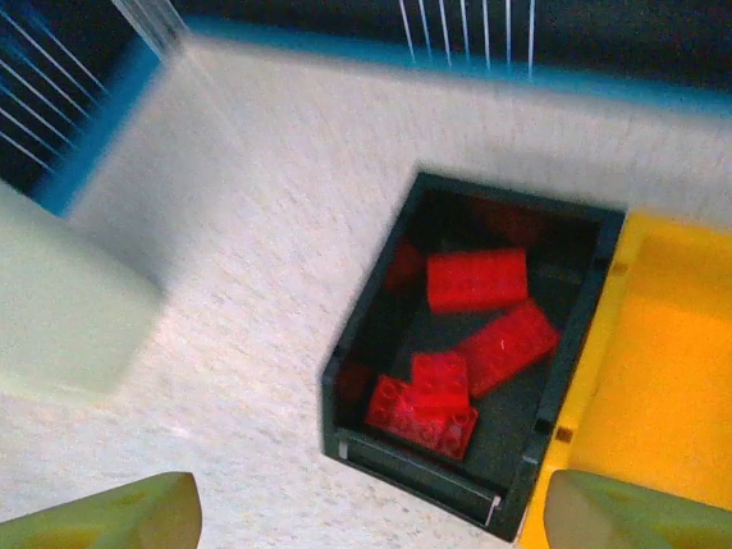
Query: Reply with right or left: which side of the black bin at (477, 346) is the yellow bin at (695, 371) on in the image?
Result: right
Query: Considering the gripper fingers open to 0.19 m, is the black bin at (477, 346) too wide to fit between them?
Result: no
